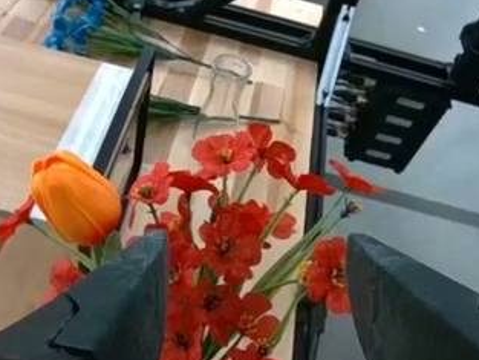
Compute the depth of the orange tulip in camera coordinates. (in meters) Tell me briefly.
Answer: Relative to the camera, the orange tulip sits at a depth of 0.209 metres.
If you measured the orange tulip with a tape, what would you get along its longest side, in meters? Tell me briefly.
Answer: The length of the orange tulip is about 0.045 metres.
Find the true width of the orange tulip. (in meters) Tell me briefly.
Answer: The true width of the orange tulip is 0.030 metres.
